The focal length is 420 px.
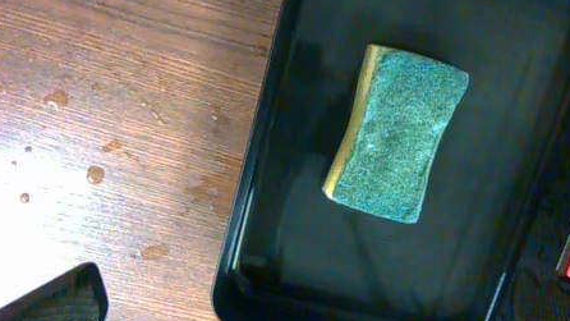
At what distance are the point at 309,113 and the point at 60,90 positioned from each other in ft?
0.50

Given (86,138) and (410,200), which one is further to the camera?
(86,138)

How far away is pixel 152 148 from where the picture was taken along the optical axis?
0.26 metres

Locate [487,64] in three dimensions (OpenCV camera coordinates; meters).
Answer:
(0.124, -0.059, 0.243)

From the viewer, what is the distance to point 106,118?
26.0cm

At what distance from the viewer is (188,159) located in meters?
0.27

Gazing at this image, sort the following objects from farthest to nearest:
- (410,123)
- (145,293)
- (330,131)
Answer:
(145,293) > (330,131) > (410,123)

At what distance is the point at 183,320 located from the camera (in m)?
0.29

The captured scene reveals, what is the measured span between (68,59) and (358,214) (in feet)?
0.66

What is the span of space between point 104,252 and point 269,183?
0.12 metres

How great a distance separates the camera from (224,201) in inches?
10.67

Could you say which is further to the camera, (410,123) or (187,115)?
(187,115)

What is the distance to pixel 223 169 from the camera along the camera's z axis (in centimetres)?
26.6

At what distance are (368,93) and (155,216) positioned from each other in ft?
0.51

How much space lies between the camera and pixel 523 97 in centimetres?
24.7

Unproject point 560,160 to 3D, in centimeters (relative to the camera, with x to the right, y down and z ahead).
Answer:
(17.3, 0.0, 24.8)

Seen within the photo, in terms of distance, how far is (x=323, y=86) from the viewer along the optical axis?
9.86 inches

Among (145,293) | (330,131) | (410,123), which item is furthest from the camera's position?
(145,293)

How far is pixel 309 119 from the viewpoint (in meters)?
0.26

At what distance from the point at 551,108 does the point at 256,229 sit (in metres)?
0.20

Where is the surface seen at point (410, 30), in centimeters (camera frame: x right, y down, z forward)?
(7.6, -7.8, 24.0)

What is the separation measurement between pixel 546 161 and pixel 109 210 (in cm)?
28.2
